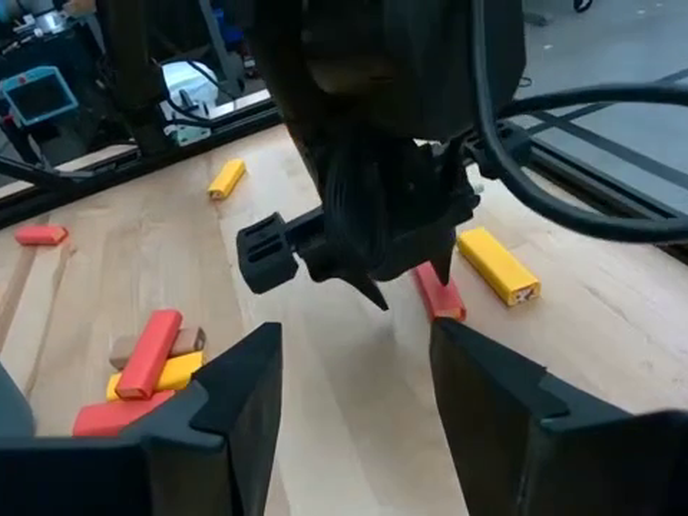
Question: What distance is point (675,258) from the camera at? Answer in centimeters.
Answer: 33.3cm

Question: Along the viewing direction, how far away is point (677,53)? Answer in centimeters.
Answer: 239.4cm

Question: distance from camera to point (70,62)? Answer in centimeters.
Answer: 219.7cm

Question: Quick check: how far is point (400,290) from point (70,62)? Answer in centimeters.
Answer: 252.0cm

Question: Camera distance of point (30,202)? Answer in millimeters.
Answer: 632mm

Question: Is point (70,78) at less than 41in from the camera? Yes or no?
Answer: No

